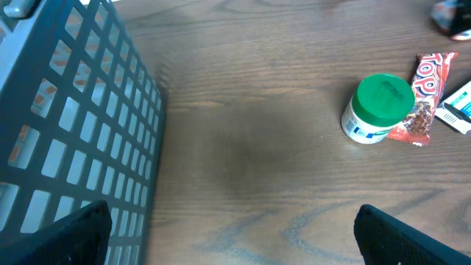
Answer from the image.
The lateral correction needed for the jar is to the right.
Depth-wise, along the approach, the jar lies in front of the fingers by 20.1 centimeters.
